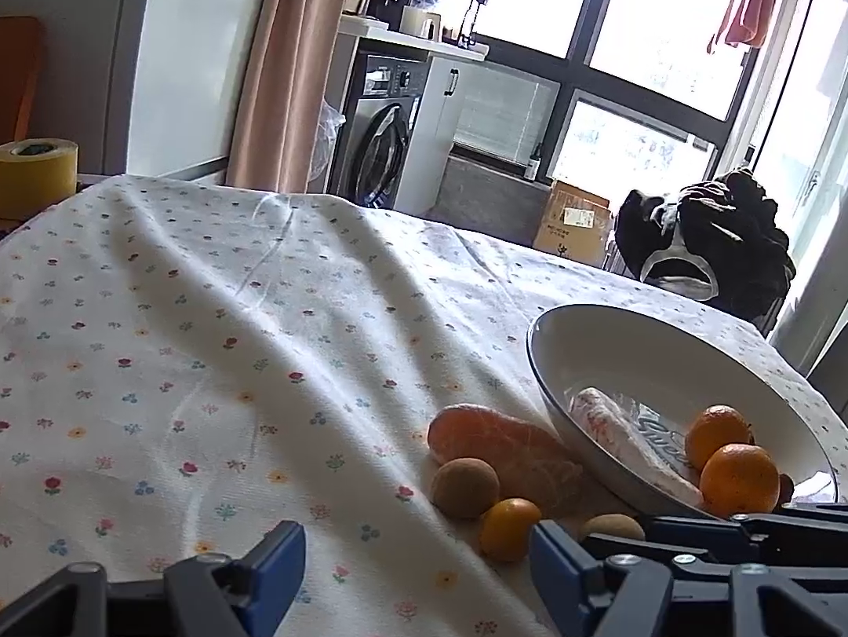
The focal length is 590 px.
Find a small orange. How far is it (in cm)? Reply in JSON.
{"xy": [738, 477], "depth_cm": 25.3}
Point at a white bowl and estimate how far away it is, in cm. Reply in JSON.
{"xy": [612, 349], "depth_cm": 36.4}
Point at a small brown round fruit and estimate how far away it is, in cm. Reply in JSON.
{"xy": [464, 488], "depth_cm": 23.2}
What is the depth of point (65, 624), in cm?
7.7
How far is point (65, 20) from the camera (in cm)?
70.7
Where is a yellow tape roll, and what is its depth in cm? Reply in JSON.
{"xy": [32, 172], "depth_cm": 35.5}
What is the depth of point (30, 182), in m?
0.358
